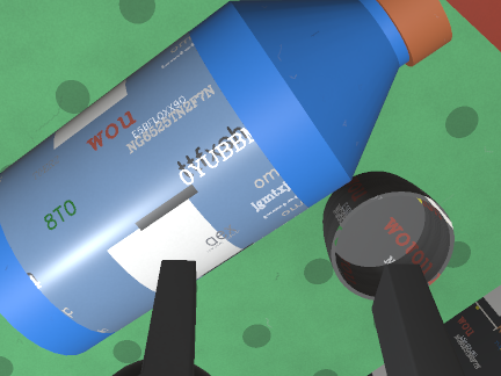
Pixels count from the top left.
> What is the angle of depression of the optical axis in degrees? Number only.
67
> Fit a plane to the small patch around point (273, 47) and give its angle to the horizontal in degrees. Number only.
51
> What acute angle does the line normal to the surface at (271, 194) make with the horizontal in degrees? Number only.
68
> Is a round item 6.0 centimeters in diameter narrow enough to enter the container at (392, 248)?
no
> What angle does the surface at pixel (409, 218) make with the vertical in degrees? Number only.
90
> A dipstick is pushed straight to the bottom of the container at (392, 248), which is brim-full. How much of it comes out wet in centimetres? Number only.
2.1
